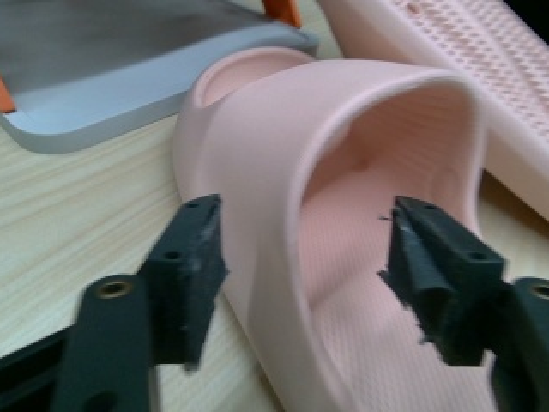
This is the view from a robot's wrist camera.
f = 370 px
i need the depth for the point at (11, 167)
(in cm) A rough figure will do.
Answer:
18 centimetres
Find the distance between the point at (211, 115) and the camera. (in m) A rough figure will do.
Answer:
0.15 metres
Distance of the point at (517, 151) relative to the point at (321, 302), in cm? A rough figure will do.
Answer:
12 centimetres
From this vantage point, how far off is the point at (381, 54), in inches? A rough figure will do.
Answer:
7 inches
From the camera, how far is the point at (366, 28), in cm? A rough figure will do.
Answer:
18 centimetres
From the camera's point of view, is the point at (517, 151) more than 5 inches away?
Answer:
Yep
